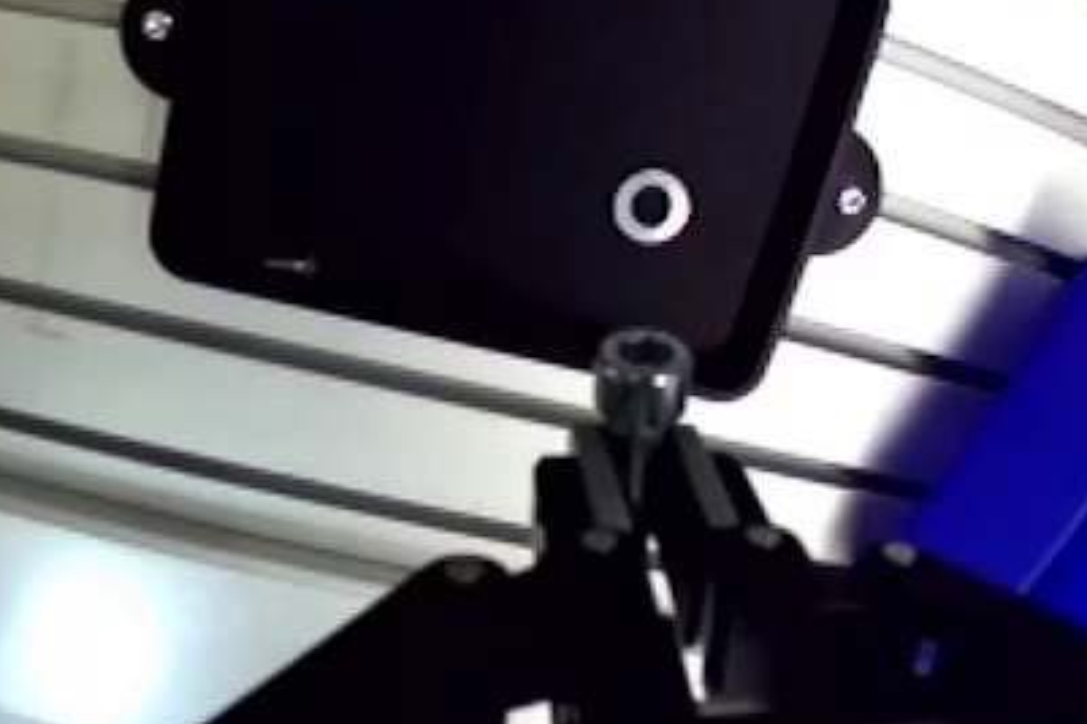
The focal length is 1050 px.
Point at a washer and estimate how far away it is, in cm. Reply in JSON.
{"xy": [654, 180], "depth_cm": 31.2}
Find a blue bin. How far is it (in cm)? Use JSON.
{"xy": [1080, 478], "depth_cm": 29.0}
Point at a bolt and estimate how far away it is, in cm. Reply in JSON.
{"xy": [155, 23], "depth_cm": 28.8}
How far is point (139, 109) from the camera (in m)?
0.31
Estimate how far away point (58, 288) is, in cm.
33.2
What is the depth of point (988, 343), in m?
0.34
